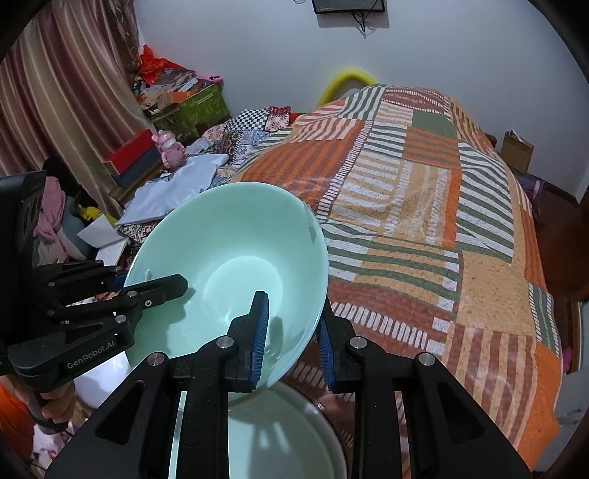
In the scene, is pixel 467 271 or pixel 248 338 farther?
pixel 467 271

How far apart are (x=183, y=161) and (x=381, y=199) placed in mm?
937

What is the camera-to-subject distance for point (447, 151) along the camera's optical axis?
1.099 feet

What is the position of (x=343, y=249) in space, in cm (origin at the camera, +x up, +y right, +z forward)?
(-0.6, 7.0, 28.0)

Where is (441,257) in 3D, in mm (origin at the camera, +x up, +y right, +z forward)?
(-15, 186, 230)

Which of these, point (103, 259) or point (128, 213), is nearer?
point (103, 259)

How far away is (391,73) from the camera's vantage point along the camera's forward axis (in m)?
0.969

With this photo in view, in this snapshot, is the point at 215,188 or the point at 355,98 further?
the point at 355,98

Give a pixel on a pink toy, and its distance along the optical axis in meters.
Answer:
(169, 147), 0.892 meters

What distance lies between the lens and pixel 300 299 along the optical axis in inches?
5.25

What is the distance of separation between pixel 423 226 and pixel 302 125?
1.340ft

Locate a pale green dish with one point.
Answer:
(279, 435)

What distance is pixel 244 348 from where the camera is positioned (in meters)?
0.077

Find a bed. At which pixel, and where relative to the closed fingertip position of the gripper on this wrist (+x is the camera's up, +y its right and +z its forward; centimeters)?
(423, 228), offset (5.9, 19.3, 15.5)

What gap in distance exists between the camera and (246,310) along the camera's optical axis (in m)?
0.150

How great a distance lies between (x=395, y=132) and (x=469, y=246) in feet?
0.934

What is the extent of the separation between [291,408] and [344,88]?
1.557 m

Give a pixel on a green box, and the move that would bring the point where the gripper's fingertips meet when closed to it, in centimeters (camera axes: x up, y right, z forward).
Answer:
[194,107], offset (97.8, -63.9, 113.3)

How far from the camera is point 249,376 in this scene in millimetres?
66

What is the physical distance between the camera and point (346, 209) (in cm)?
32.7

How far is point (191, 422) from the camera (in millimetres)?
42
